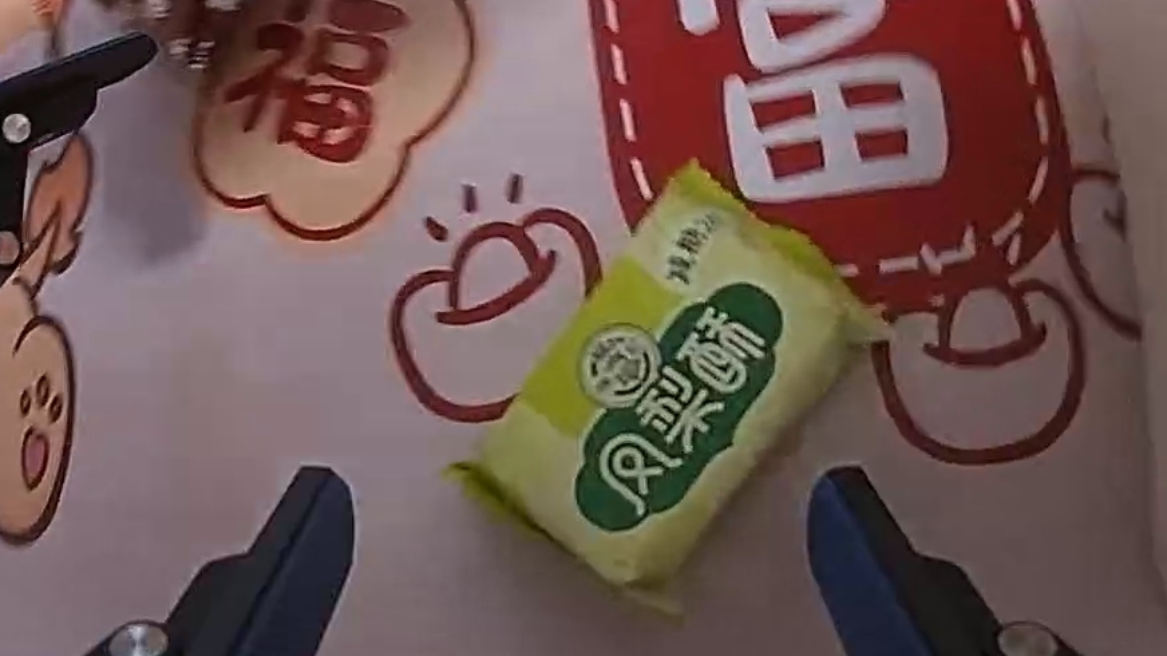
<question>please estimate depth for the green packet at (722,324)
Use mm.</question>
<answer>123 mm</answer>
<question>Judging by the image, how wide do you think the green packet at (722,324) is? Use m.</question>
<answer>0.036 m</answer>
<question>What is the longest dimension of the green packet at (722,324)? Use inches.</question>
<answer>2.4 in</answer>
